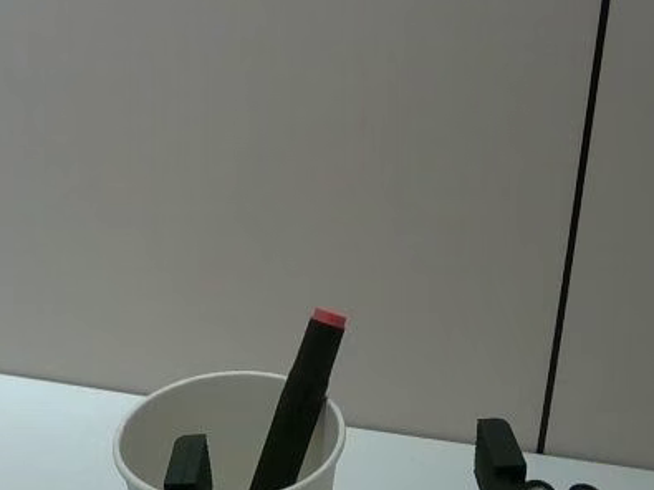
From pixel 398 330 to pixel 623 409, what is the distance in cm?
14.9

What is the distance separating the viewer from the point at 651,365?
0.394 m

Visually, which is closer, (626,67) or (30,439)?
(626,67)

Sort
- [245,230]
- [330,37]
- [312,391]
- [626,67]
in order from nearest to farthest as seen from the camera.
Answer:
[312,391]
[626,67]
[330,37]
[245,230]

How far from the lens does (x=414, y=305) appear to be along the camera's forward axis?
0.416m

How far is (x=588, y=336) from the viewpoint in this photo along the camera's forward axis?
397 mm

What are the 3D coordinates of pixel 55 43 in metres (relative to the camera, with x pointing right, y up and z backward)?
(-0.171, 0.127, -0.411)

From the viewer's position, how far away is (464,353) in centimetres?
41.9

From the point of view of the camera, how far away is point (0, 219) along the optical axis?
1.526 feet

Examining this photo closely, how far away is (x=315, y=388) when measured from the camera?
0.272 metres

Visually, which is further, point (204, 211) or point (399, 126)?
point (204, 211)

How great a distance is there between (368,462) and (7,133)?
32.6 centimetres

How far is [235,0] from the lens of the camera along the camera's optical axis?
0.378 metres

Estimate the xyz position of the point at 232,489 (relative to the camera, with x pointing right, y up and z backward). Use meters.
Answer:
(-0.044, -0.115, -0.303)

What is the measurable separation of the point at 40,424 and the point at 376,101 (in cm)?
31.9

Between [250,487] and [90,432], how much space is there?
218 millimetres

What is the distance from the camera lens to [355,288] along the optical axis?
42.1cm

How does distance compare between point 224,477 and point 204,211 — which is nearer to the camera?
point 224,477

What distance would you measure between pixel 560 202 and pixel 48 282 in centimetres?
35.5

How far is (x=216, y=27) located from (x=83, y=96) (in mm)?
102

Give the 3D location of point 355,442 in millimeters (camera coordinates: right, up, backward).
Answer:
(19, -132, -432)

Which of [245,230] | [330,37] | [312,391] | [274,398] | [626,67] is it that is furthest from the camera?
[245,230]

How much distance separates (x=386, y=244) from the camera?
1.333 feet
